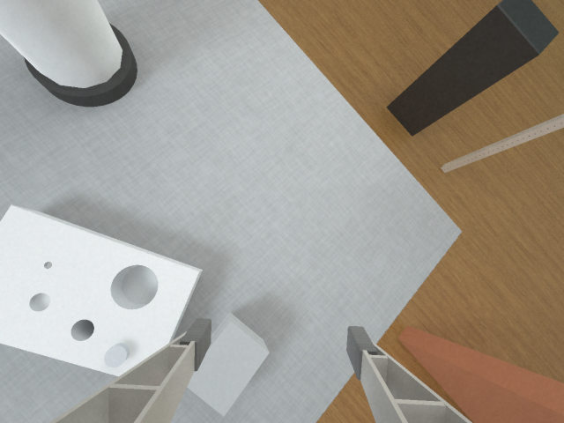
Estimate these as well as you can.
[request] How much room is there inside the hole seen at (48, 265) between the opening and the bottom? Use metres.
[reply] 0.004
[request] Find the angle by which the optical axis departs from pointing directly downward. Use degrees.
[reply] 16
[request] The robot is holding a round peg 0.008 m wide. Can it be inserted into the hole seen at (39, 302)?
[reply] yep
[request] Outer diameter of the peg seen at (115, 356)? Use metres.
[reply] 0.015
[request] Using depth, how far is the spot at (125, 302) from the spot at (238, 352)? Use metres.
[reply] 0.104
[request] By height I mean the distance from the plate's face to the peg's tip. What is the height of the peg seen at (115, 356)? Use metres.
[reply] 0.006
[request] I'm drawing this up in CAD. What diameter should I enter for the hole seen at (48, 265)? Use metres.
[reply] 0.005
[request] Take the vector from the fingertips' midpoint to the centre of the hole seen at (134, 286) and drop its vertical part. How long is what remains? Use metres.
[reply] 0.101
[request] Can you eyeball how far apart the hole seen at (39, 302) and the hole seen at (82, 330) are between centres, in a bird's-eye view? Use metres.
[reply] 0.037
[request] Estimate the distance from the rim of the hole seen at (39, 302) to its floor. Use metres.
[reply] 0.006
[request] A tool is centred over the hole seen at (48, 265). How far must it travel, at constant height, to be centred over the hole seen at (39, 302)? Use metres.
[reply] 0.027
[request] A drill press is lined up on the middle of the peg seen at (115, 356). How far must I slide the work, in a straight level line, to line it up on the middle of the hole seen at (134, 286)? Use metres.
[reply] 0.050
